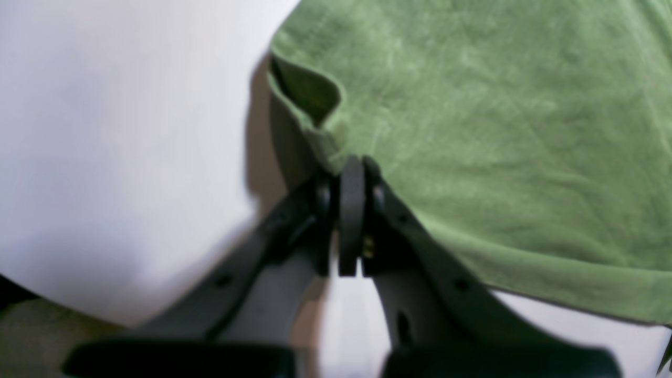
is the spot at 180,58 more distant from the lens than the spot at 355,85
Write 1 for yes and 0 for no.
0
How much depth separates the spot at 417,289 from the spot at 69,105? In mm, please. Reply in plain English.
24 mm, approximately.
farther from camera: the spot at 59,30 or the spot at 502,87? Reply in plain English.
It would be the spot at 502,87.
Tell me the distance from the camera to the spot at 434,103. In mm, please. Reply in plain English.
Its depth is about 134 mm.
